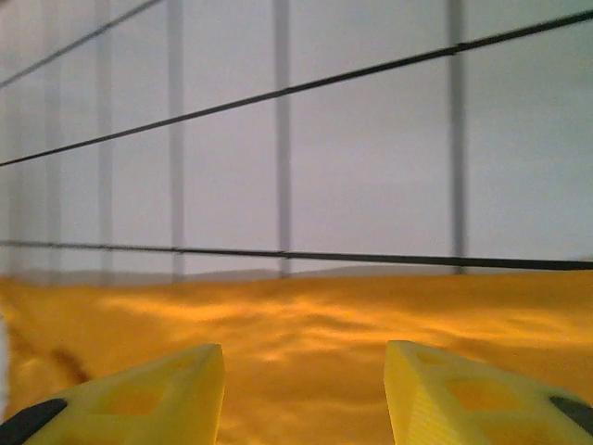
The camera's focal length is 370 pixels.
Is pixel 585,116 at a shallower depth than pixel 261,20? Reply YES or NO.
YES

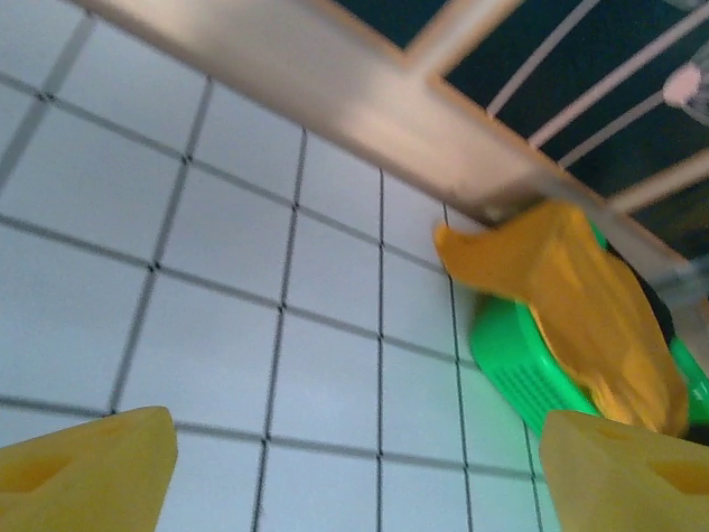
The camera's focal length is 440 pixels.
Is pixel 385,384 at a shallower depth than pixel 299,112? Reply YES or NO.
YES

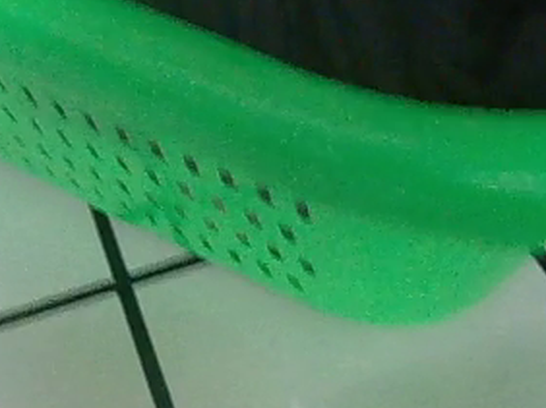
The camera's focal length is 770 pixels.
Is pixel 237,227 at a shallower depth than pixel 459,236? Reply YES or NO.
NO

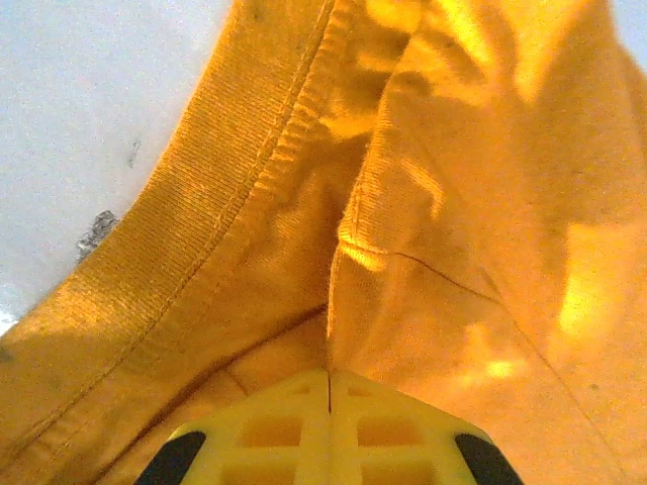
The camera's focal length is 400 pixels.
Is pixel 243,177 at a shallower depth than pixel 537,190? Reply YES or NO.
YES

